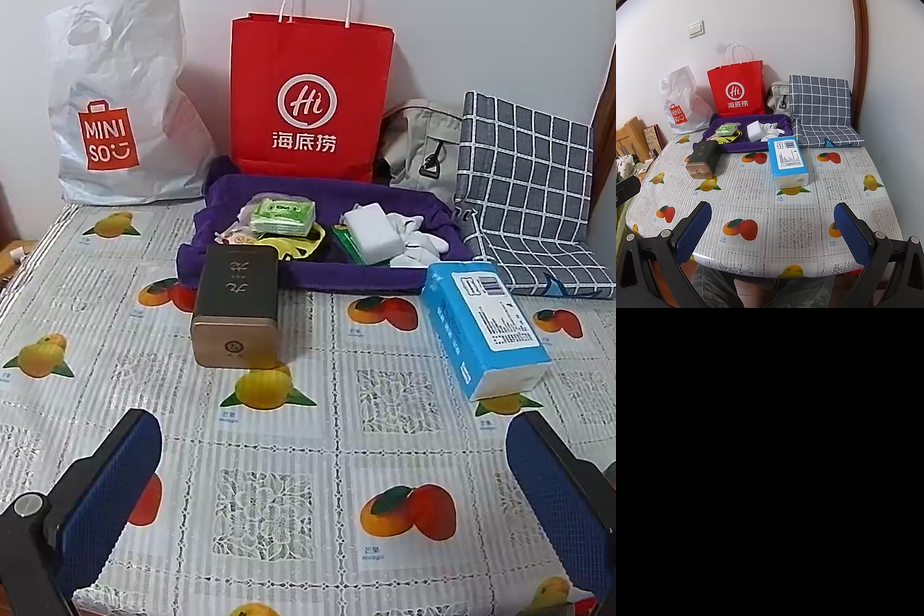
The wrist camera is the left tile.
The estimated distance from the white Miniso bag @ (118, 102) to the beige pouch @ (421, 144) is 45.7 centimetres.
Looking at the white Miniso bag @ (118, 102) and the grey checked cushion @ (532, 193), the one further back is the grey checked cushion.
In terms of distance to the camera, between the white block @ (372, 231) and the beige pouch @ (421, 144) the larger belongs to the beige pouch.
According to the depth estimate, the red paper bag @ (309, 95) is 56.0 centimetres from the camera.
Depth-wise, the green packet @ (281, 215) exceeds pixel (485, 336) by 12.8 centimetres.
